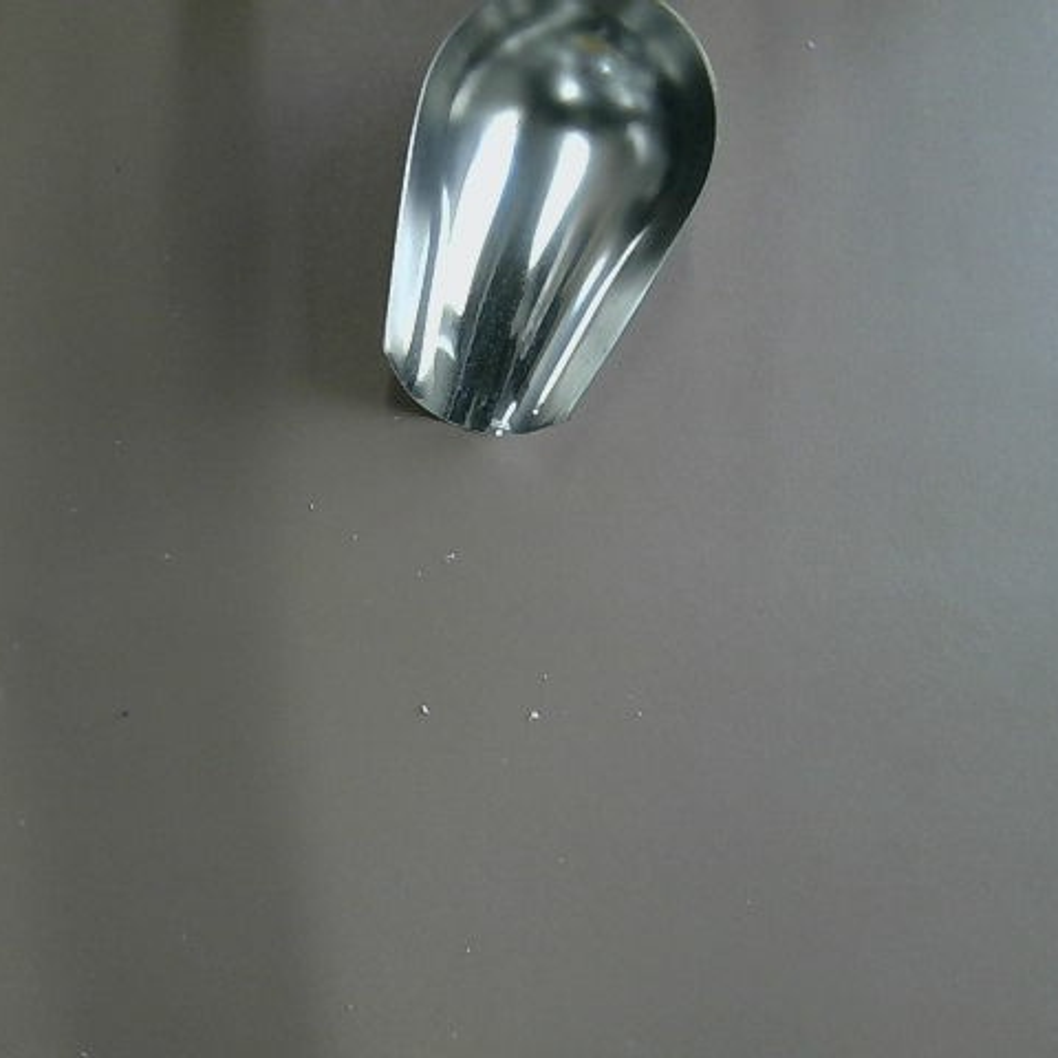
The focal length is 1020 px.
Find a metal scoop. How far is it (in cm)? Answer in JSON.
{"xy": [567, 111], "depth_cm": 34.3}
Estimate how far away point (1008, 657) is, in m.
0.372
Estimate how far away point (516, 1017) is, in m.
0.365
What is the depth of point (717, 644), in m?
0.369
